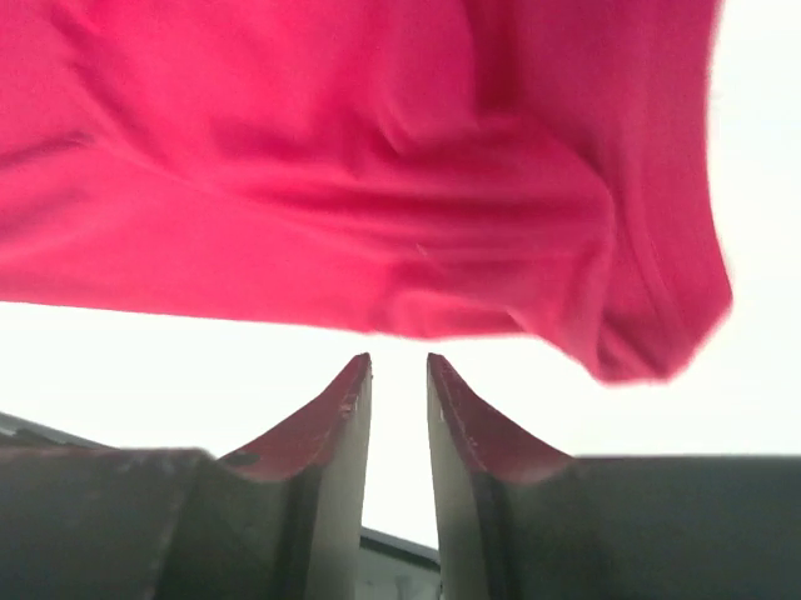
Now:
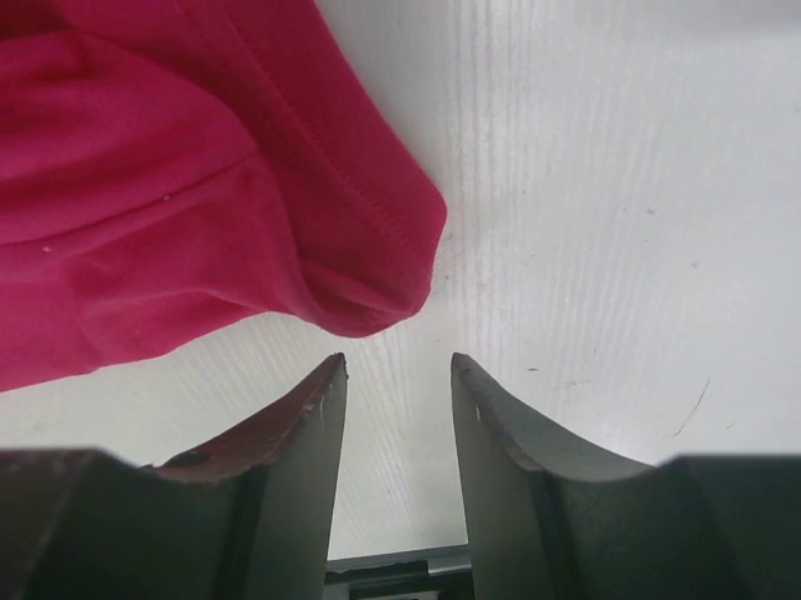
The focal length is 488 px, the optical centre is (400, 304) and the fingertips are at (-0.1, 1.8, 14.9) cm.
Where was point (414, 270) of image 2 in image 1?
[683, 350]
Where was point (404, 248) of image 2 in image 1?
[683, 332]
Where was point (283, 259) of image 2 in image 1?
[586, 312]
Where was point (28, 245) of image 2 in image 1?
[402, 238]
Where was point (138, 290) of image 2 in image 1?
[460, 294]
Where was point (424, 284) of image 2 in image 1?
[686, 364]
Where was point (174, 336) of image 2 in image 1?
[449, 331]
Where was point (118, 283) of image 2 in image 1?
[448, 284]
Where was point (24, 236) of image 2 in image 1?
[404, 232]
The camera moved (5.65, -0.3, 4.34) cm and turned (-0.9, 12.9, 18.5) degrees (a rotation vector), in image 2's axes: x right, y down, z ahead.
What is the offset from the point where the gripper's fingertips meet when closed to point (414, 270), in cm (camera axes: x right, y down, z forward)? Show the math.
Same point in image 1: (683, 350)
Lens distortion: small
With the camera's turn undone = (683, 350) rotated by (0.9, -12.9, -18.5) degrees = (551, 272)
Shift in x = 551 - 414 = 137 px
Pixels from centre = 551 - 400 = 151 px
Depth = (focal length * move right - pixels from centre * move ahead) / shift = (488 * 5.65 - 151 * 4.34) / 137 = (2757.2 - 655.34) / 137 = 2101.86 / 137 = 15.3 cm
Right of the camera = (x - centre x) * depth / focal length = (414 - 400) * 15.3 / 488 = 0.4 cm
Down from the camera = (y - centre y) * depth / focal length = (270 - 304) * 15.3 / 488 = -1.1 cm
From the fingertips = (right, down, depth) - fingertips = (0.4, -1.1, 15.3) - (-0.1, 1.8, 14.9) = (0.5, -2.9, 0.4) cm
Between the fingers? no
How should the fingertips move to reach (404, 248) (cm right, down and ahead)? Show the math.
Same point in image 1: (683, 332)
Lens distortion: small
With the camera's turn undone = (683, 332) rotated by (0.9, -12.9, -18.5) degrees = (547, 256)
Shift in x = 547 - 404 = 143 px
Pixels from centre = 547 - 400 = 147 px
Depth = (focal length * move right - pixels from centre * move ahead) / shift = (488 * 5.65 - 147 * 4.34) / 143 = (2757.2 - 637.98) / 143 = 2119.22 / 143 = 14.8 cm
Right of the camera = (x - centre x) * depth / focal length = (404 - 400) * 14.8 / 488 = 0.1 cm
Down from the camera = (y - centre y) * depth / focal length = (248 - 304) * 14.8 / 488 = -1.7 cm
From the fingertips = (right, down, depth) - fingertips = (0.1, -1.7, 14.8) - (-0.1, 1.8, 14.9) = (0.2, -3.5, -0.1) cm
Between the fingers? no
